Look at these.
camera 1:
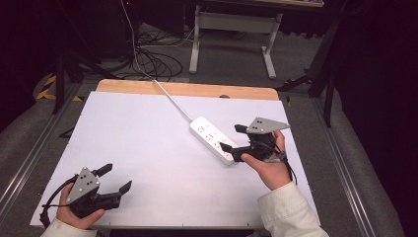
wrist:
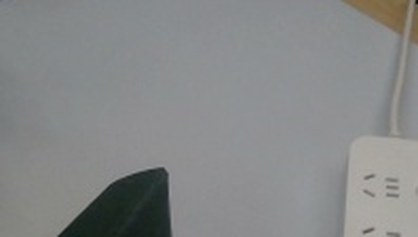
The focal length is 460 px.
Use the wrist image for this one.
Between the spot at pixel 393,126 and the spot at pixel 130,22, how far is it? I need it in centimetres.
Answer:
30 cm.
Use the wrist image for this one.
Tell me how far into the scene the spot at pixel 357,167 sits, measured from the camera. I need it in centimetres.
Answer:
28 cm.
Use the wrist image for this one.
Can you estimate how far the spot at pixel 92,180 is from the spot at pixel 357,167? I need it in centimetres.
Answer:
18 cm.
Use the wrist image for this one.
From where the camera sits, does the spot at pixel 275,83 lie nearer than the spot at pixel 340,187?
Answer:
Nope.
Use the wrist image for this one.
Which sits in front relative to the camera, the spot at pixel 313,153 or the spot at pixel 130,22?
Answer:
The spot at pixel 313,153.
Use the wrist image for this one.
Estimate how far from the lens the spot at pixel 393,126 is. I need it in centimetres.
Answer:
33 cm.
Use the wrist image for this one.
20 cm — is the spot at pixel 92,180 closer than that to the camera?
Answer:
Nope.
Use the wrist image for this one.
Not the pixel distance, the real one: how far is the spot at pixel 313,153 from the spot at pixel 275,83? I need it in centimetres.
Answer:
9 cm.
